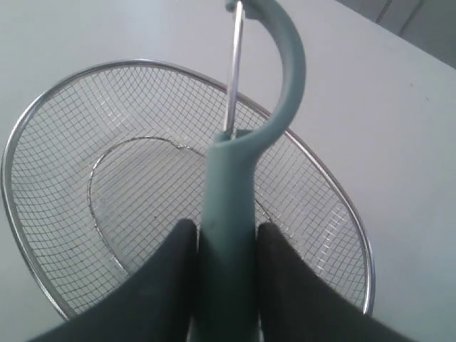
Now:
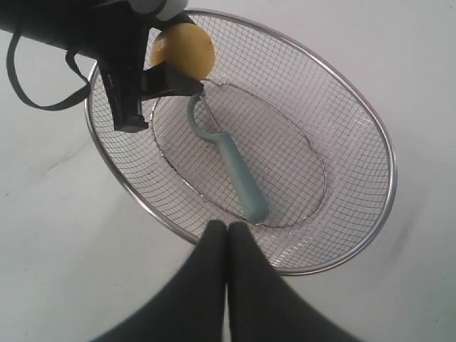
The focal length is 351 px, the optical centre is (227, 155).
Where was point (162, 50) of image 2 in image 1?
moved
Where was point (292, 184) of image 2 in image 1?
hidden
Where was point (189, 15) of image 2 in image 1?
[155, 68]
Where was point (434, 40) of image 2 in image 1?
[410, 131]
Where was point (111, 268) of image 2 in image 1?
out of view
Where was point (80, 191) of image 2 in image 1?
out of view
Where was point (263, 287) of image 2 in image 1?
on the gripper
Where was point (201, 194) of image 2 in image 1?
hidden
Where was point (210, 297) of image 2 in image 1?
on the gripper
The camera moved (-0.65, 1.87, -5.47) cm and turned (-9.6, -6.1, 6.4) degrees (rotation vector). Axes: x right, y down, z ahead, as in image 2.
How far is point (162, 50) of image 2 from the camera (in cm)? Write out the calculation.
Match in image 1: it moved, so can't triangulate
Estimated depth ≈ 26.8 cm
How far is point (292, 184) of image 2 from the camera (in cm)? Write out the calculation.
Match in image 1: hidden, so can't triangulate
Estimated depth ≈ 36.2 cm
